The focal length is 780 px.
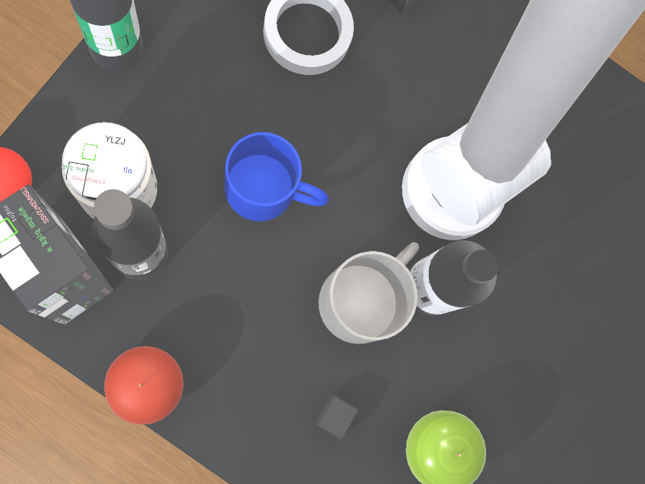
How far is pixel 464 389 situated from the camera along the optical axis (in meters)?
0.87

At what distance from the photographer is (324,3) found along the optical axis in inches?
36.00

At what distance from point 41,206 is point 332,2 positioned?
42.3 centimetres

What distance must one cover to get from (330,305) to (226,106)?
0.27m

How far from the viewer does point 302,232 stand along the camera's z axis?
877 millimetres

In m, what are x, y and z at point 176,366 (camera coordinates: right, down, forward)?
(-0.147, 0.126, 0.787)

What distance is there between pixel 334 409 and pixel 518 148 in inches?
13.13

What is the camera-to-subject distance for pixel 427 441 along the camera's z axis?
31.06 inches

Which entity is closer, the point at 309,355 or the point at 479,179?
the point at 479,179

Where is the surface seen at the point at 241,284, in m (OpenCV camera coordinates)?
(-0.089, 0.047, 0.857)

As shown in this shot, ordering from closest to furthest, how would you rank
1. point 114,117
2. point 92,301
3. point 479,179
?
point 479,179 → point 92,301 → point 114,117

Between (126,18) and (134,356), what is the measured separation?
0.34 m

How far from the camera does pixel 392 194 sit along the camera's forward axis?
2.948 ft

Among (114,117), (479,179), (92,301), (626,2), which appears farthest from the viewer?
(114,117)

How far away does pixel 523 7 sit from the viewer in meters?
0.96

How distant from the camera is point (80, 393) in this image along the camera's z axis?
1492mm

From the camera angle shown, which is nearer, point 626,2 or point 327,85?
point 626,2

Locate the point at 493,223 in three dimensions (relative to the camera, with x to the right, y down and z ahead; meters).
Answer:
(0.200, -0.021, 0.909)

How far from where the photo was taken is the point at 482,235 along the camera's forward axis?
35.64 inches

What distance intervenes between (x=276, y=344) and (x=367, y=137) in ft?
0.86

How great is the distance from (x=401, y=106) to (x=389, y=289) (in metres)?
0.22

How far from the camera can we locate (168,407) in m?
0.77
